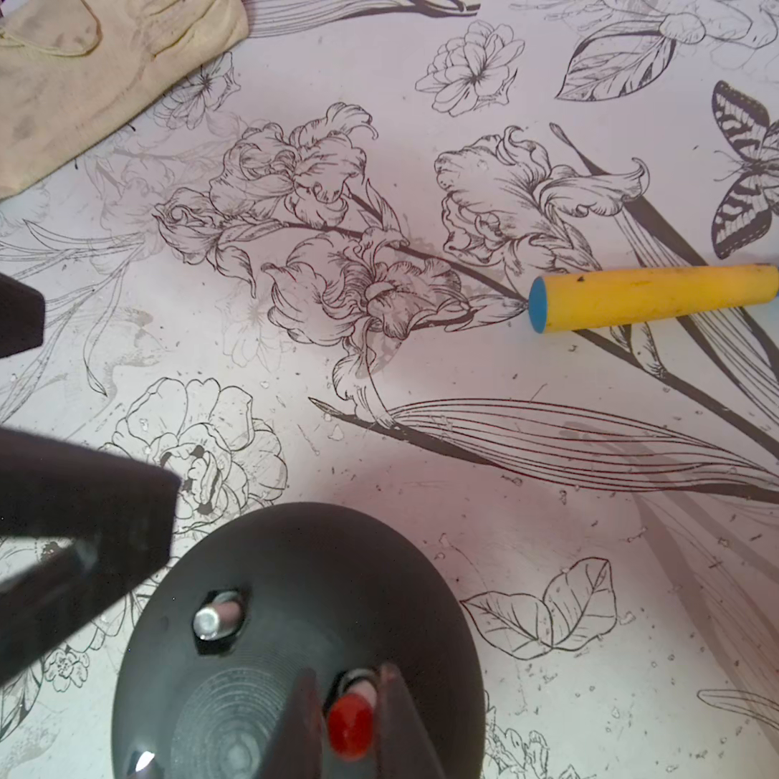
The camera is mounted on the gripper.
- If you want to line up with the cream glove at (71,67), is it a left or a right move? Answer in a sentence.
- From the hand's current position, the cream glove at (71,67) is to the left.
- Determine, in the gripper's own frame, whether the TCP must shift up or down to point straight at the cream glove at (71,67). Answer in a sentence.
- To aim directly at the cream glove at (71,67), the end effector must shift, in its own frame, up.
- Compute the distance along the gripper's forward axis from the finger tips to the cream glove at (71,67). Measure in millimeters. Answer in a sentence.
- The fingertips would come level with the cream glove at (71,67) after a forward move of 339 millimeters.
